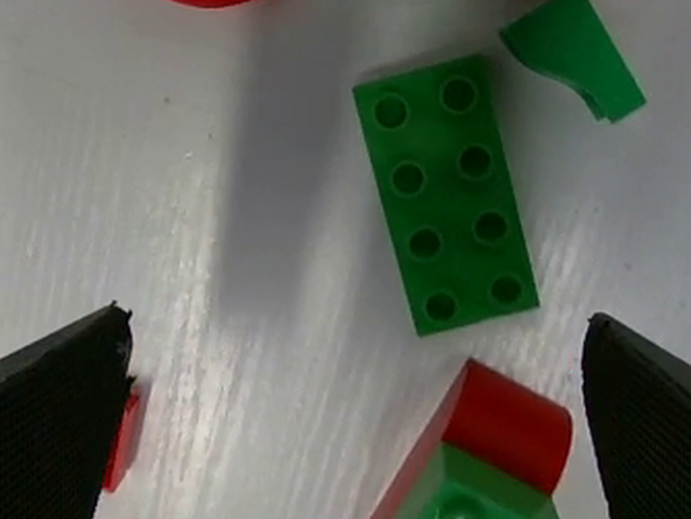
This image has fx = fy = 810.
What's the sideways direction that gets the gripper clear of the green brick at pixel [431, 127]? Left.
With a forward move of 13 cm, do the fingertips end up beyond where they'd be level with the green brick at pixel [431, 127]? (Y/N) Y.
